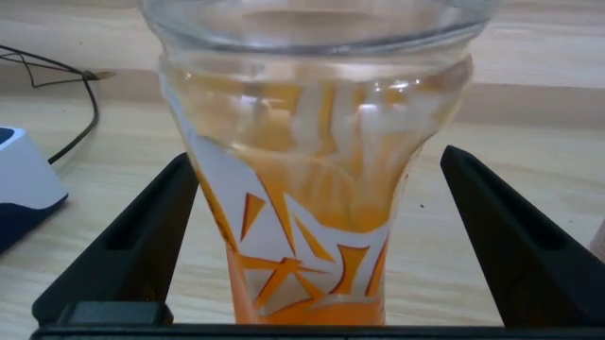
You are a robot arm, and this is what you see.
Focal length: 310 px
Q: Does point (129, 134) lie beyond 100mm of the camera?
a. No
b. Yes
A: b
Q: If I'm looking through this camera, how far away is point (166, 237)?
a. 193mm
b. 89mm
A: b
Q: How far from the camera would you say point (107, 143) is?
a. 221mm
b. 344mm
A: b
